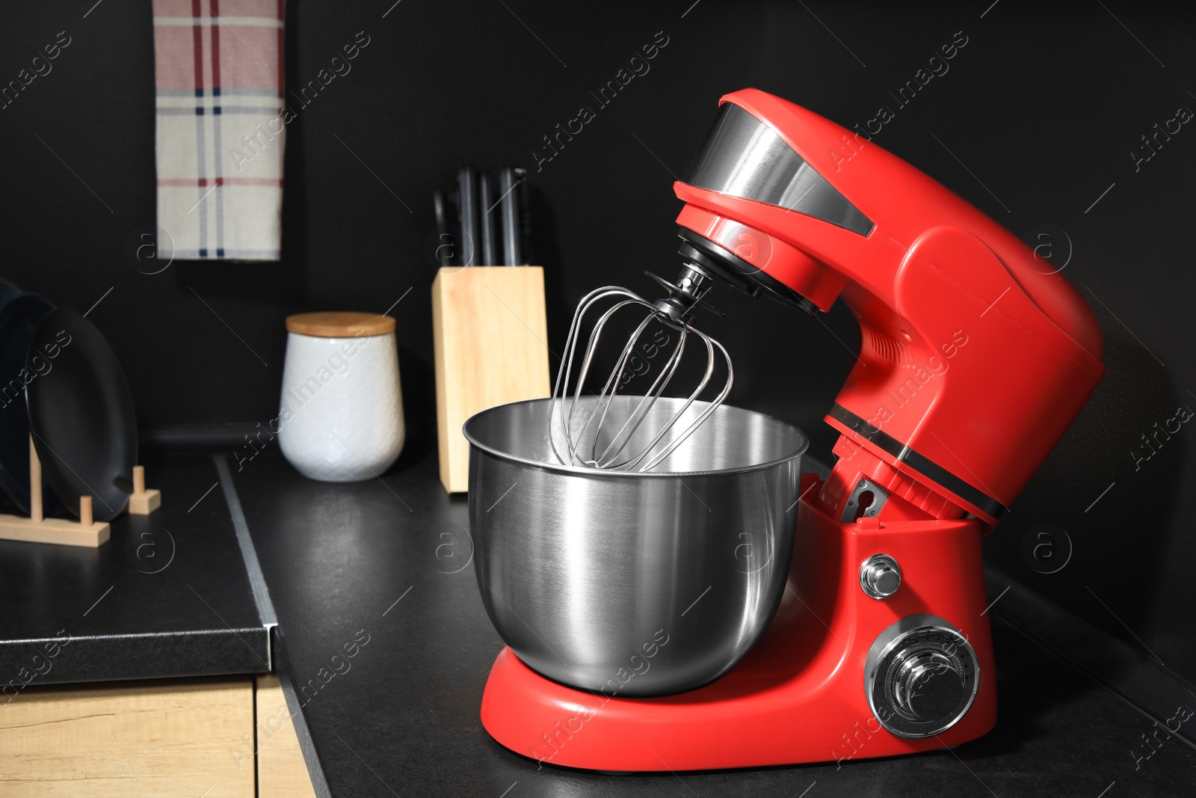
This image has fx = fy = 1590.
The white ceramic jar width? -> 0.11 m.
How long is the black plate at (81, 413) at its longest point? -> 0.19 m.
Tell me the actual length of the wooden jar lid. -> 0.10 m.
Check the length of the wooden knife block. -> 0.22 m.
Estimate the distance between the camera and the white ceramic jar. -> 1.49 m.
